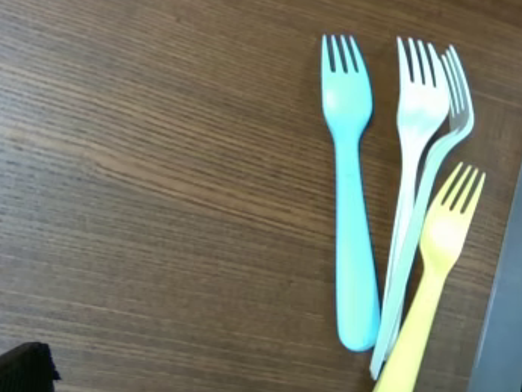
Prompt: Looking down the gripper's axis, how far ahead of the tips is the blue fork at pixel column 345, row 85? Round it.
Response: Around 17 centimeters forward.

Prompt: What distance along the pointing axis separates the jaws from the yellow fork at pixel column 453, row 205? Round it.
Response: Around 16 centimeters to go.

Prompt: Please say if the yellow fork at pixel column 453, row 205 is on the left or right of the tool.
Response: Right, that's it.

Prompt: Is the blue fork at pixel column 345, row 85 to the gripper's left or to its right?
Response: right

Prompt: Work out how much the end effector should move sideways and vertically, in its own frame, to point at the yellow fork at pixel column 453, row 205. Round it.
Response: It's 8 centimeters right and 5 centimeters down.

